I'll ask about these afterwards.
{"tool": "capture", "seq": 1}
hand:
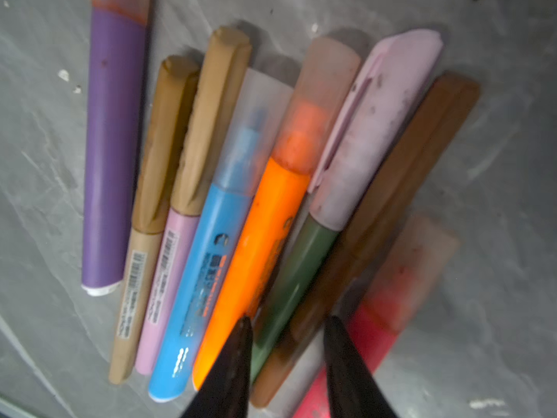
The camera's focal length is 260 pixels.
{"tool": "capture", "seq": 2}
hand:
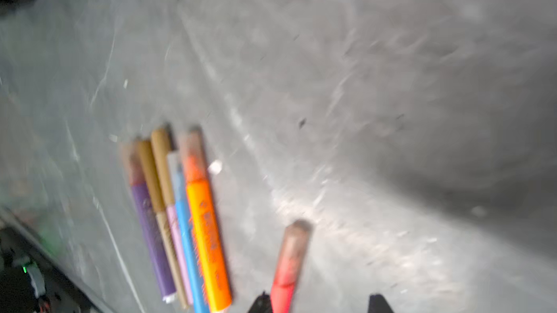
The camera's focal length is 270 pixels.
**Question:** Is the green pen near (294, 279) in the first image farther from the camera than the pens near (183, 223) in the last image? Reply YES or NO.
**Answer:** NO.

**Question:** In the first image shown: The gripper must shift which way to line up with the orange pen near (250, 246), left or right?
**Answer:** Left.

